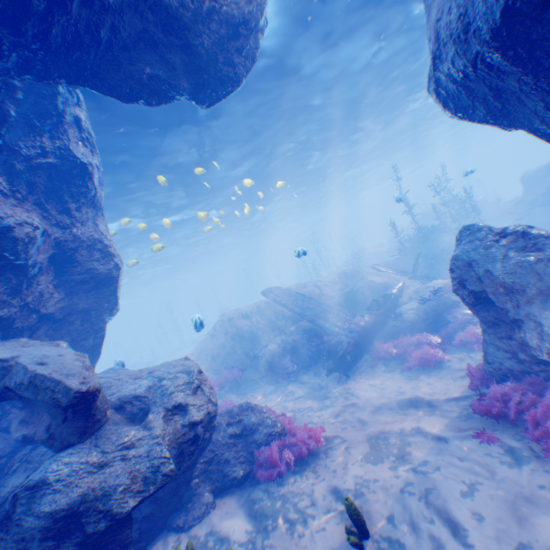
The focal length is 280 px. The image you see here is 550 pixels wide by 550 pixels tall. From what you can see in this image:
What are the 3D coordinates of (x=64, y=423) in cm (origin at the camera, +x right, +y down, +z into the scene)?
(-367, 259, 480)

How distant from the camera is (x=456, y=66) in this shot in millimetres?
5340

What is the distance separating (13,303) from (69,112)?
526 centimetres

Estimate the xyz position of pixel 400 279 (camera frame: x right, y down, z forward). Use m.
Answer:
(7.62, 0.29, 16.64)

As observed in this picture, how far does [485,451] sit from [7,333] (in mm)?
10252

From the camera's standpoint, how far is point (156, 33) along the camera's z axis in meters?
5.83

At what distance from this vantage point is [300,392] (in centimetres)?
1191

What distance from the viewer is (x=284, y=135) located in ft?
60.2

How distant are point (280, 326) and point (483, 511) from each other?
14207mm

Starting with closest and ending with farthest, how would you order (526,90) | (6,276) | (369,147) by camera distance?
1. (526,90)
2. (6,276)
3. (369,147)

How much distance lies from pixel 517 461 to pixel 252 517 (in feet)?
16.4

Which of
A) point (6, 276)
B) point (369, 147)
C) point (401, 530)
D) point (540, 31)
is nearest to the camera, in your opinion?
point (540, 31)

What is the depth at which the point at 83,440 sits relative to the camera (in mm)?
4805

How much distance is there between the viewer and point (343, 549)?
442cm

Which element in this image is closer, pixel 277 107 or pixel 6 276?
pixel 6 276

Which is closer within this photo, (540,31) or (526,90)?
(540,31)

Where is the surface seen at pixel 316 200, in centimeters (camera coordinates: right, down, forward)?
(656, -1169, 4325)

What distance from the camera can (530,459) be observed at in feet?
14.6

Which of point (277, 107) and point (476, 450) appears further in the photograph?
point (277, 107)

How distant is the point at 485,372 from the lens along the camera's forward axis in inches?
252

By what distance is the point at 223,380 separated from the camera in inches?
570

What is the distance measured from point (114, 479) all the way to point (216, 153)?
1634cm

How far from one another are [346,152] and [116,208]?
21.2m
